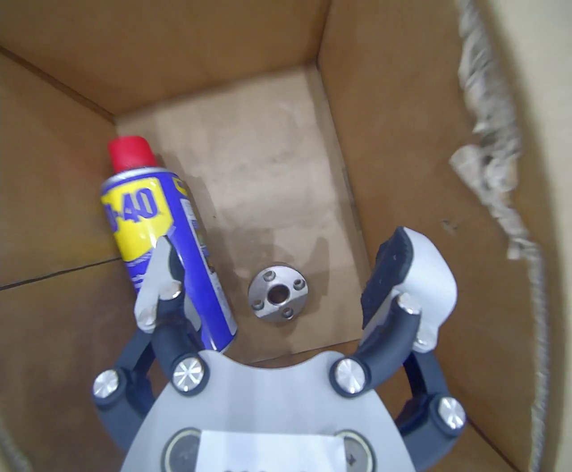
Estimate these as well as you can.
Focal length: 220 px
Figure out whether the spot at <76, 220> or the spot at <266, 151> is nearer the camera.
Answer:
spot at <76, 220>
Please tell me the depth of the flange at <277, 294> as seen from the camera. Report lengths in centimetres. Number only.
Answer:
21
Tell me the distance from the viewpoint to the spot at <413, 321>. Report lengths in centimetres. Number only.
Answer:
7
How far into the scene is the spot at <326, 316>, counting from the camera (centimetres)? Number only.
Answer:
22
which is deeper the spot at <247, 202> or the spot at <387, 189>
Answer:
spot at <247, 202>
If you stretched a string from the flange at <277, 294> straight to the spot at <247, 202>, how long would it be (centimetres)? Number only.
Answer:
10
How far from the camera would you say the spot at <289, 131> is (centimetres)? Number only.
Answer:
21
